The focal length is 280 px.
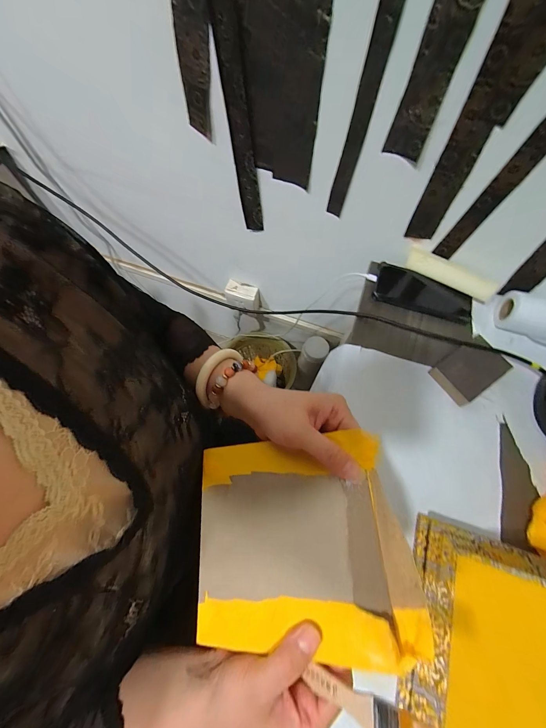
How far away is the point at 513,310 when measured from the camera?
1.480 feet

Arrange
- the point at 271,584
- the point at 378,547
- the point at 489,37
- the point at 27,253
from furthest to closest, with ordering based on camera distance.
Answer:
the point at 489,37, the point at 271,584, the point at 378,547, the point at 27,253

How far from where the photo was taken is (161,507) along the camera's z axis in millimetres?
252

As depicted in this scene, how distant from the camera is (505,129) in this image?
1.064ft

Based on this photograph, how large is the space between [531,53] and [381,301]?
29.8 centimetres

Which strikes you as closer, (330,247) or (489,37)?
(489,37)

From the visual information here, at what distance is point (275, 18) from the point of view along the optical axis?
1.011 ft

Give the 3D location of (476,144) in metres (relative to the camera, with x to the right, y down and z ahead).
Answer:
(0.249, -0.268, 0.345)

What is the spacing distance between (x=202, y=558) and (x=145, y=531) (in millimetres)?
71

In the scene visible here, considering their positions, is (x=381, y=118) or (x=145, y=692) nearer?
(x=145, y=692)

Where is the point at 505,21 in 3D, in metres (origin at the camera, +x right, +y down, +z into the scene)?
(0.213, -0.313, 0.258)

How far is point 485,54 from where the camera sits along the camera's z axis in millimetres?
281

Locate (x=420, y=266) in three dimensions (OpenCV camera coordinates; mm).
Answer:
(261, -173, 499)

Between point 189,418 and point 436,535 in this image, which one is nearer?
point 189,418

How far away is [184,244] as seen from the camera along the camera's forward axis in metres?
0.737

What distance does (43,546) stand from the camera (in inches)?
6.68

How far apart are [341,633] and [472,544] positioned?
0.719 feet

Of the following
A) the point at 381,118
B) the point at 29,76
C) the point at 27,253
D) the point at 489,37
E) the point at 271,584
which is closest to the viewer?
the point at 27,253

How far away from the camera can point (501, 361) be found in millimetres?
424

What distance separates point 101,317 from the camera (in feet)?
0.729

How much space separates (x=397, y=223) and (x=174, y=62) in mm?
403

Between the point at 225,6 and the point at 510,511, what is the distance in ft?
2.328

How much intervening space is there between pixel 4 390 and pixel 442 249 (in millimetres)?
581
